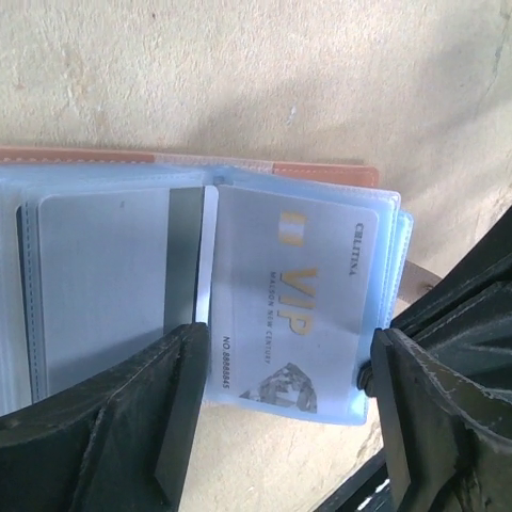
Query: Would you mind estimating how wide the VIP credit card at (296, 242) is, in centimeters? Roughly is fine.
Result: Roughly 5 cm.
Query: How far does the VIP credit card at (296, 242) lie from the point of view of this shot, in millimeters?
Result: Around 151 mm.
